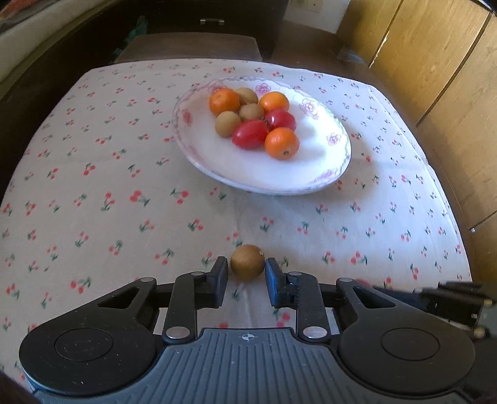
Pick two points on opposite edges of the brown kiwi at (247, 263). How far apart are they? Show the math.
Real size ≈ 2.7 cm
Endpoints: (247, 244), (247, 282)
Size in the image = 282 − 244 = 38 px
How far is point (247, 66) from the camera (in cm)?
33.2
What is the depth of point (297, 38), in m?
1.05
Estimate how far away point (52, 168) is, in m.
0.18
